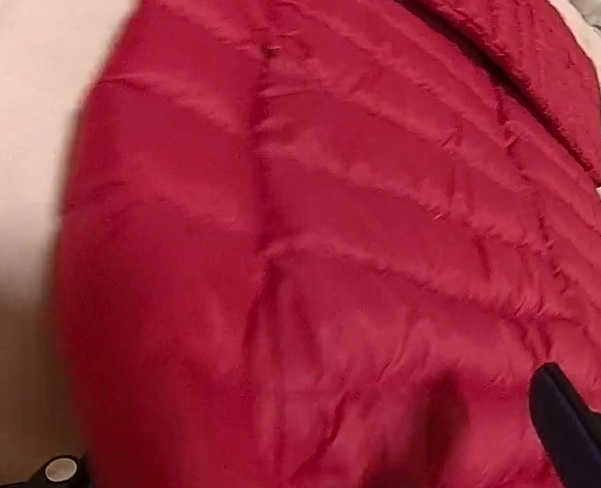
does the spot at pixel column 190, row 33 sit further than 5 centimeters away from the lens yes
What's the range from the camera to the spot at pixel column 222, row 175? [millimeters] roughly 118 millimeters
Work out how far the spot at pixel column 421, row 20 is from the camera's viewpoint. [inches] roughly 9.2 inches
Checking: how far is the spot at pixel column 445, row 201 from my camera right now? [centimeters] roughly 17.7 centimeters
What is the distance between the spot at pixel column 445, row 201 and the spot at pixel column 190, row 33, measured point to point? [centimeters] roughly 11.3 centimeters
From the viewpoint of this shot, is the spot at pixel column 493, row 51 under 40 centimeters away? yes
